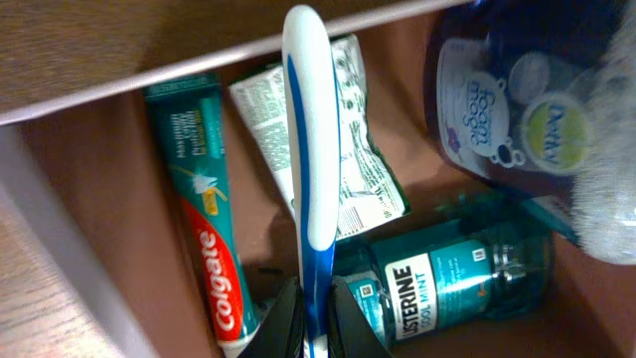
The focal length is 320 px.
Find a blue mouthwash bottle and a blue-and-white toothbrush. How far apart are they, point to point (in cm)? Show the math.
Blue mouthwash bottle: at (449, 273), depth ≈ 17.4 cm
Blue-and-white toothbrush: at (308, 63), depth ≈ 6.0 cm
Gap across the image ≈ 10.3 cm
Depth gap = 17.4 - 6.0 = 11.4 cm
Straight-line distance = √(gap across the image² + depth gap²) = √(10.3² + 11.4²) = 15.4 cm
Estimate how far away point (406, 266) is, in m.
0.172
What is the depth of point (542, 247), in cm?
17.9
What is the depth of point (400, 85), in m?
0.164
